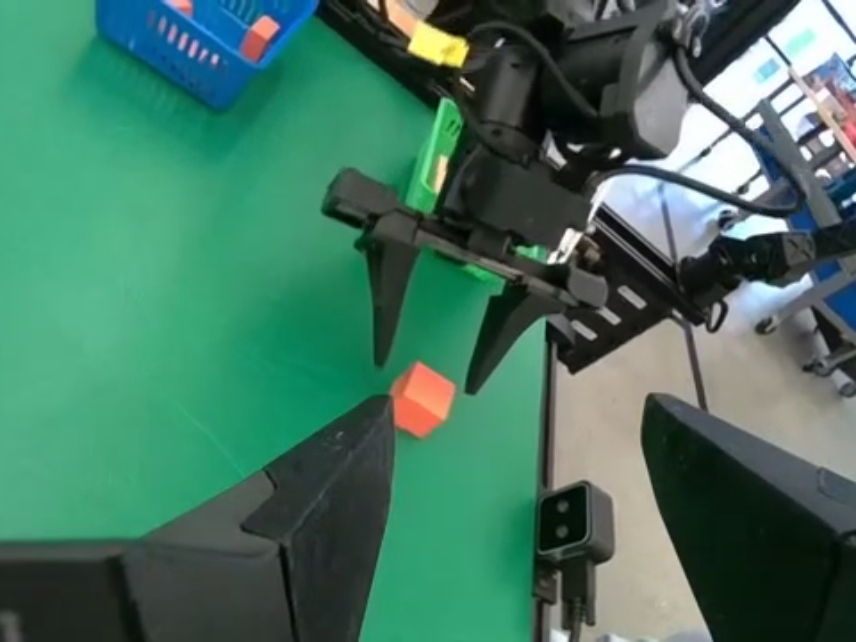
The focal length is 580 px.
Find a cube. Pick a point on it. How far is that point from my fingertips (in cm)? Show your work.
Where the fingertips would meet: pixel (518, 427), depth ≈ 11.0 cm
Cube: pixel (421, 396), depth ≈ 35.4 cm
Forward = object depth - fingertip depth = 35.4 - 11.0 = 24.4 cm
Right of the fingertips ≈ -3.6 cm
Down from the fingertips ≈ 2.4 cm
Distance = √(forward² + right² + down²) = √(24.4² + (-3.6)² + 2.4²) = 24.8 cm
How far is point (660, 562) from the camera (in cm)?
174.0
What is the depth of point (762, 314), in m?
3.423
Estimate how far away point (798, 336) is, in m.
3.635
